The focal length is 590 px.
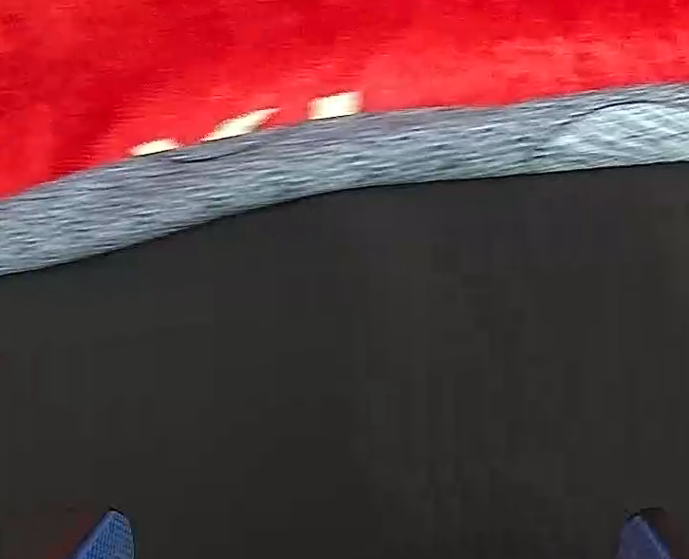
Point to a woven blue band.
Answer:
[462, 149]

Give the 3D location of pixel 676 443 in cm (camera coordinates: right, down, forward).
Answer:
(9.9, 4.7, 14.9)

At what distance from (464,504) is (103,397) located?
0.11 meters

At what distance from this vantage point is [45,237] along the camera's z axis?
183 millimetres

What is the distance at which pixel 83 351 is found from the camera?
6.70 inches

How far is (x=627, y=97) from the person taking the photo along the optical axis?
17.9 centimetres

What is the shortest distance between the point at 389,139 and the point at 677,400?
120 mm

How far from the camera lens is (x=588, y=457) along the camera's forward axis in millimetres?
151

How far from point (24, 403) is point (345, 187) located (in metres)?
0.12

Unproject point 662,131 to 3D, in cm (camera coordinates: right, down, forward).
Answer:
(11.0, -5.4, 17.9)

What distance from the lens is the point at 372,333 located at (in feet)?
0.55

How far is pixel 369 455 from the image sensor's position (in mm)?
155

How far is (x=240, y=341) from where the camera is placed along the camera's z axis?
0.556 feet

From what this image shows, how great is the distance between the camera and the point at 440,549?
0.470 ft

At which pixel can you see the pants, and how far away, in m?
[367, 434], 0.158 m

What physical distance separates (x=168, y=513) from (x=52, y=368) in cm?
6.0
